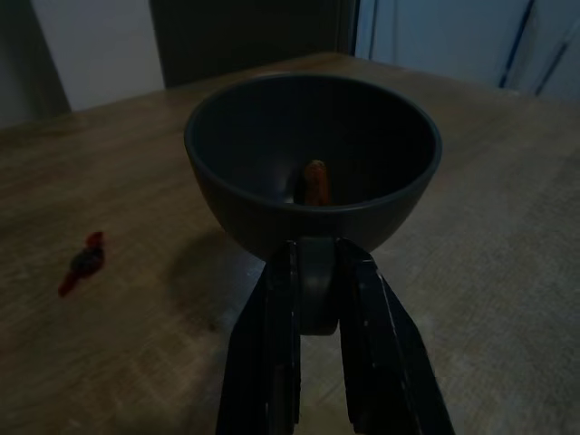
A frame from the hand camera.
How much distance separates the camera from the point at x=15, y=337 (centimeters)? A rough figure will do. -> Roughly 22 cm.
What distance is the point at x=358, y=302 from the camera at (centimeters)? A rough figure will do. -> Roughly 8 cm.
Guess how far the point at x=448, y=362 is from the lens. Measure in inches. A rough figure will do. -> Roughly 8 in.
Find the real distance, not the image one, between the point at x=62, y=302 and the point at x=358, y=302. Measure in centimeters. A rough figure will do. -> Roughly 23 cm.
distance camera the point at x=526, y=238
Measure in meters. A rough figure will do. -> Roughly 0.29 m.
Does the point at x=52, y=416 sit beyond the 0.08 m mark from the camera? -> Yes.
